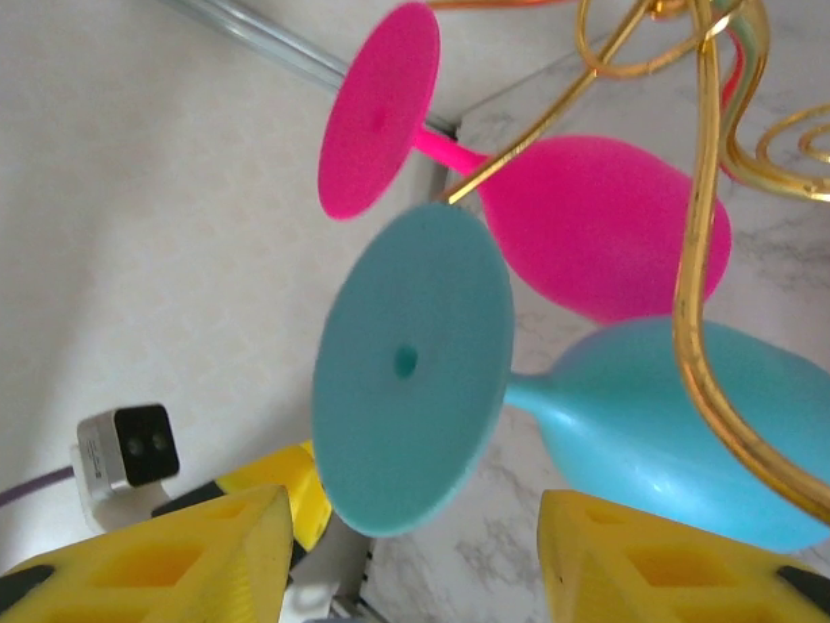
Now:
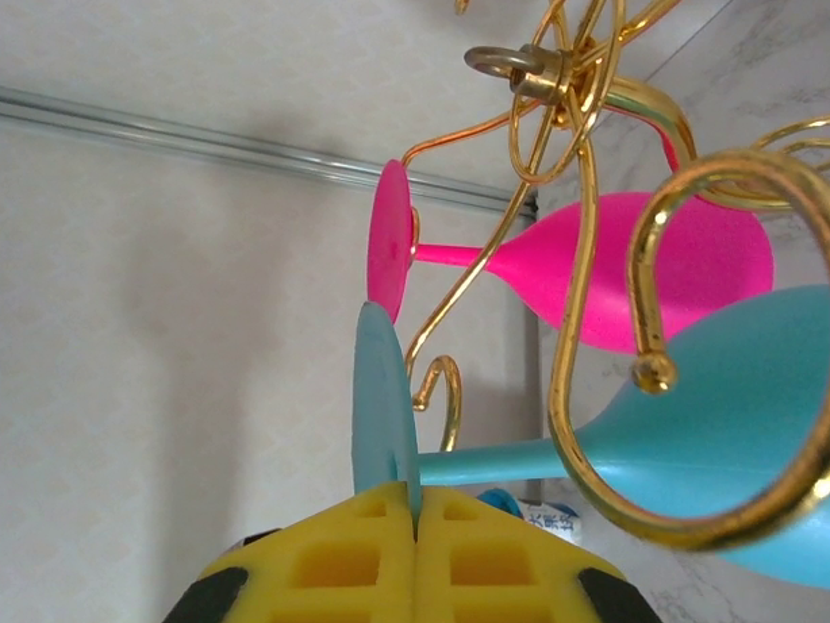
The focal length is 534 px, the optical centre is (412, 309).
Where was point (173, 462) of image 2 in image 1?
out of view
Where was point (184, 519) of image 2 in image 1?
out of view
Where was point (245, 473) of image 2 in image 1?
[82, 347]
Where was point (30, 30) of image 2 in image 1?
out of view
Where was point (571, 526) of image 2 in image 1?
hidden
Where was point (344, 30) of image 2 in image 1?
out of view
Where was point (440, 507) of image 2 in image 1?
on the gripper
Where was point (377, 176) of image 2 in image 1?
[299, 53]
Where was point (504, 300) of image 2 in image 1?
hidden
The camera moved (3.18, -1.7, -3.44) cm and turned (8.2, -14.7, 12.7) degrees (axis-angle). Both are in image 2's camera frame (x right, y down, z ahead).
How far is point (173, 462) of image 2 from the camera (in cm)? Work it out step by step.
Match in image 1: out of view, so can't triangulate
Estimated depth ≈ 65.8 cm
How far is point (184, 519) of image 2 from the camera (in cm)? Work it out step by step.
Match in image 1: out of view, so can't triangulate
Estimated depth ≈ 64.6 cm
